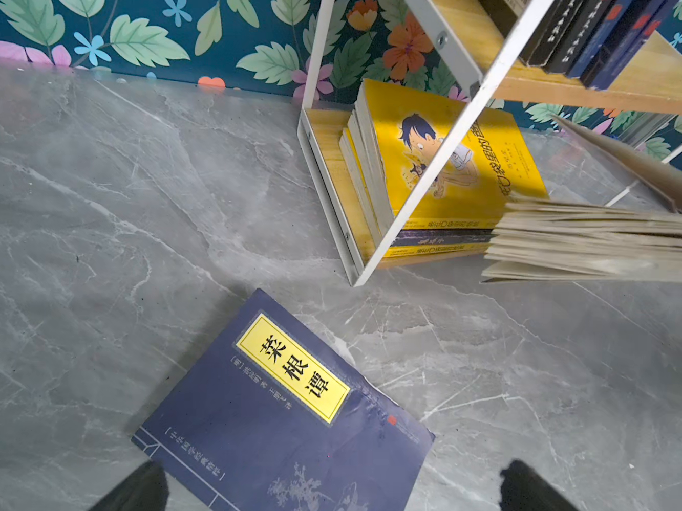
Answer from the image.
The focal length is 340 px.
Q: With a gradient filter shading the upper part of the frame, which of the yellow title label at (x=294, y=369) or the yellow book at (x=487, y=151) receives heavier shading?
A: The yellow book.
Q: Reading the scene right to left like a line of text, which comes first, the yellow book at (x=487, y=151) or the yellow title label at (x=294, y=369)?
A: The yellow book.
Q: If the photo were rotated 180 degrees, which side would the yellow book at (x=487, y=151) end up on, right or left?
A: Left.
